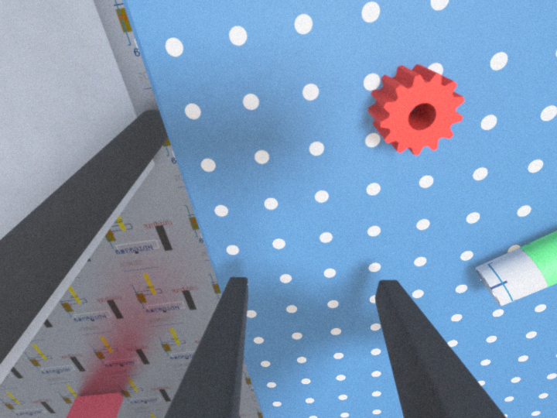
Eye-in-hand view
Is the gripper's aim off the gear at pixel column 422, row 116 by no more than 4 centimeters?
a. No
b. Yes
a
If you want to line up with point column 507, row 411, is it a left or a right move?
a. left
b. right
b
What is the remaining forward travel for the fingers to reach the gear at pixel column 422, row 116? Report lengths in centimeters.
1.3 centimeters
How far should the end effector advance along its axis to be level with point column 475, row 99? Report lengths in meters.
0.022 meters
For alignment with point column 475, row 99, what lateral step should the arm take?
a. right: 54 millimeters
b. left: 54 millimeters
a
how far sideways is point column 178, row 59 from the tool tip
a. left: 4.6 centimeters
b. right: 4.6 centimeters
a
